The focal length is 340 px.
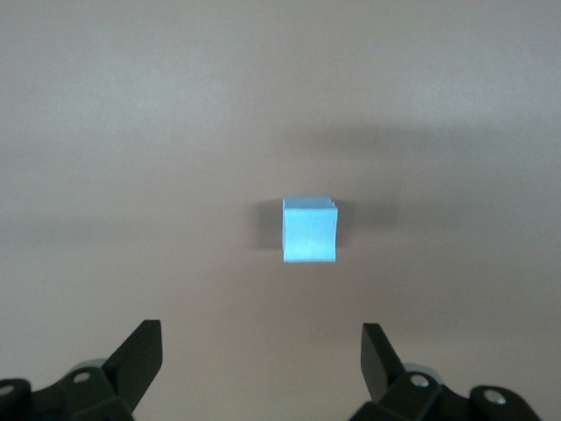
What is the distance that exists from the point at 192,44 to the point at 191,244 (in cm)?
23.6

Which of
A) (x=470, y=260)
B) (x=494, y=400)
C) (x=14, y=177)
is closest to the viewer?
(x=494, y=400)

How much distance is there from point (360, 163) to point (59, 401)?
37.6 centimetres

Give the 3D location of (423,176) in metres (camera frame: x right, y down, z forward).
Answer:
(0.176, -0.047, 0.425)

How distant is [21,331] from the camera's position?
46.2 centimetres

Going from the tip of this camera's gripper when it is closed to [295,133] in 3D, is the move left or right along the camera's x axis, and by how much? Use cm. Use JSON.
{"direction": "right", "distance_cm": 2.5}

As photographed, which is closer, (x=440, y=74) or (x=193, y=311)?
(x=440, y=74)

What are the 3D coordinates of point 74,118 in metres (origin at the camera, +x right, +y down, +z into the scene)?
(-0.243, -0.111, 0.391)

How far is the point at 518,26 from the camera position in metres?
0.382

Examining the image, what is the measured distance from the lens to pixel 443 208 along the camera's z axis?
1.433 feet

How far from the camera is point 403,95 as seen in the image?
1.304 ft

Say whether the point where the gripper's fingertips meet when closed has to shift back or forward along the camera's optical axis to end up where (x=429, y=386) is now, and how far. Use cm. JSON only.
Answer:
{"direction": "back", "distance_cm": 6.2}

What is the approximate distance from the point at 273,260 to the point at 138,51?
0.292 meters

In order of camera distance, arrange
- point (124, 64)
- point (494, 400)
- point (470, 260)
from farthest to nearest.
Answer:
1. point (470, 260)
2. point (124, 64)
3. point (494, 400)

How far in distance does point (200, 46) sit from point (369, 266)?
13.36 inches

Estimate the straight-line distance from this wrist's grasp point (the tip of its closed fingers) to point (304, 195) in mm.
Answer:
279

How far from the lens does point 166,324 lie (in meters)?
0.468

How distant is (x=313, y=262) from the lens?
45.1cm

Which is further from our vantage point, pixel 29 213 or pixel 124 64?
pixel 29 213

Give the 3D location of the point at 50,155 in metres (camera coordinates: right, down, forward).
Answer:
(-0.278, -0.070, 0.401)

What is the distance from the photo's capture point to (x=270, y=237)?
43.9 cm

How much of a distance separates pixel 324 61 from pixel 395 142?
0.127 m

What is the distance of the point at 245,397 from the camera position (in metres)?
0.505

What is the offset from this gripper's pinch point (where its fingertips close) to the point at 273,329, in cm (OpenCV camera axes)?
(-0.4, 9.9, 31.1)

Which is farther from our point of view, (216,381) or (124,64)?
(216,381)

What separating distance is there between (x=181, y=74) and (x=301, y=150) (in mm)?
163

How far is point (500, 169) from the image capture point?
1.396 feet
